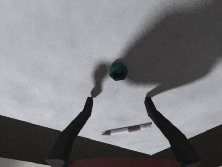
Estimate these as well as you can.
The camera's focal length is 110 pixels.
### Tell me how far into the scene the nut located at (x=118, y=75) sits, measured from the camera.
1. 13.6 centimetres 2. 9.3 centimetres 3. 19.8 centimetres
1

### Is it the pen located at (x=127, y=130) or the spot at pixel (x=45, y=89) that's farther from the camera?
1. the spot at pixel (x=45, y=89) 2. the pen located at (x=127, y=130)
2

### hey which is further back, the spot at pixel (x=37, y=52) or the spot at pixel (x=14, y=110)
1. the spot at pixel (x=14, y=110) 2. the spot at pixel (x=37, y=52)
1

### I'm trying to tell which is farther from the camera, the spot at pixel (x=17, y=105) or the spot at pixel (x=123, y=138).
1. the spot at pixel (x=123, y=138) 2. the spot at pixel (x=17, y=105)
1

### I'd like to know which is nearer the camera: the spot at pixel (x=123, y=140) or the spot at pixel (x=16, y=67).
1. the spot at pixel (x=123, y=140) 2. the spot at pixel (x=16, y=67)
2

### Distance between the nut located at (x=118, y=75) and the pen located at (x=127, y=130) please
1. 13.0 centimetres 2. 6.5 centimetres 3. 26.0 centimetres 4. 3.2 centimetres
1

